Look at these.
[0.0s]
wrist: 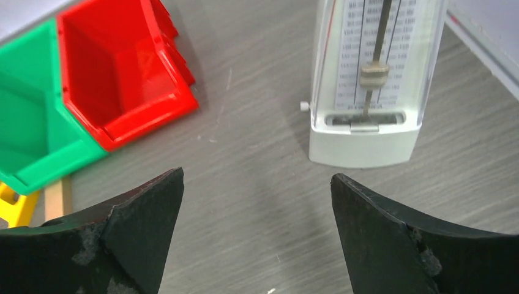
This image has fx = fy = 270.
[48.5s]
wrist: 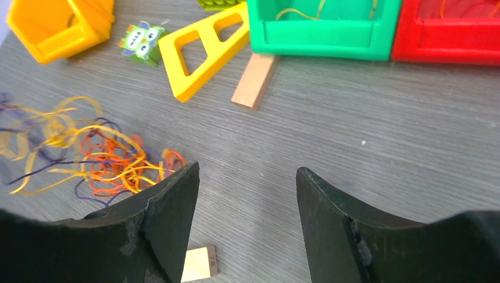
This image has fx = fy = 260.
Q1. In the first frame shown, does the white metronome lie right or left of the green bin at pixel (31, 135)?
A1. right

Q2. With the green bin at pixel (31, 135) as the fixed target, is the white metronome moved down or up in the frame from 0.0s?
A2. down

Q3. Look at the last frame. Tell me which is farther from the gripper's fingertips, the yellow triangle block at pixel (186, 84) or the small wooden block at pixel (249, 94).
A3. the yellow triangle block

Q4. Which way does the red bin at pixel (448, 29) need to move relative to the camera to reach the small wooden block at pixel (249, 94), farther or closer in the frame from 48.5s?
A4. farther

